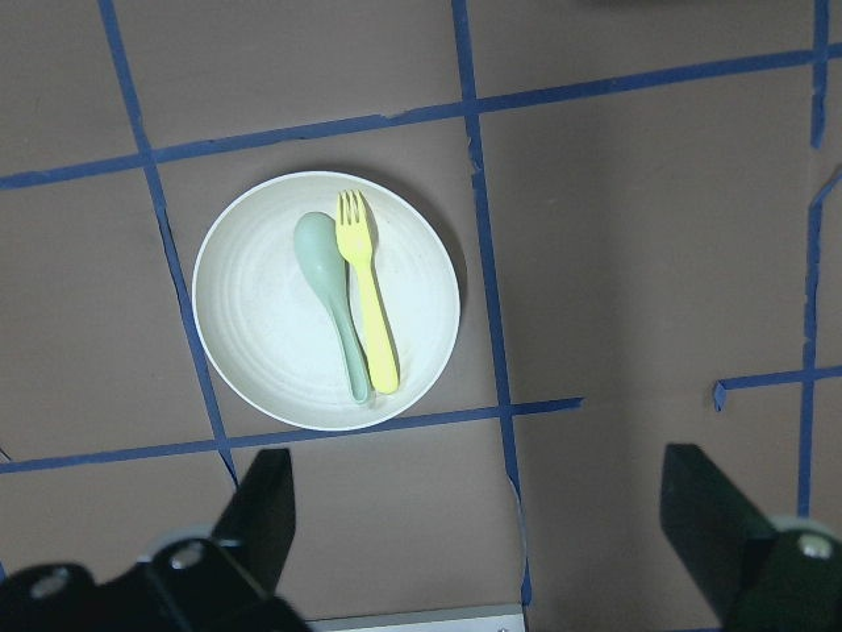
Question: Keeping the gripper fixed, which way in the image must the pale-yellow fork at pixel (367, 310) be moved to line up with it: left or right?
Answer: right

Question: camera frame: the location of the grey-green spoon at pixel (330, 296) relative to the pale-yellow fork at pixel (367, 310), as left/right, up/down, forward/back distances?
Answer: left by 0.027m / up by 0.010m / back by 0.003m

